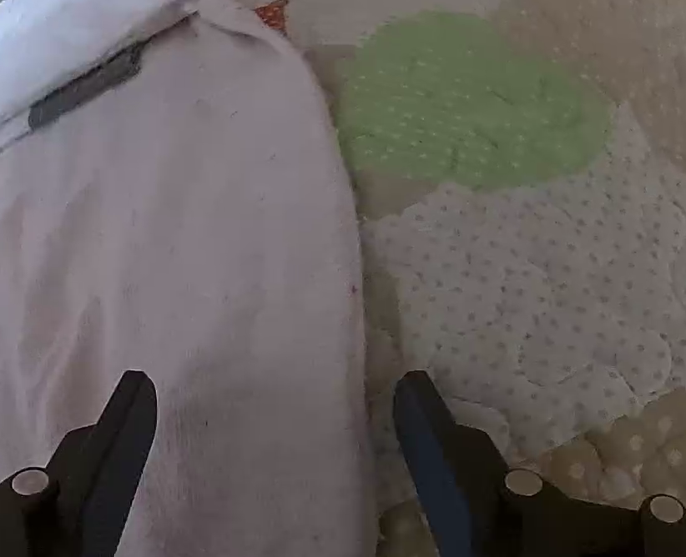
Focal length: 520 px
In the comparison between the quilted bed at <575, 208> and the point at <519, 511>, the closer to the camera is the point at <519, 511>.
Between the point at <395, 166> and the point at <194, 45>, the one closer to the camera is the point at <395, 166>.
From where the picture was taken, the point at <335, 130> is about 16.5cm away.
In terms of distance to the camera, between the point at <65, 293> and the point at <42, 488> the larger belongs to the point at <65, 293>.
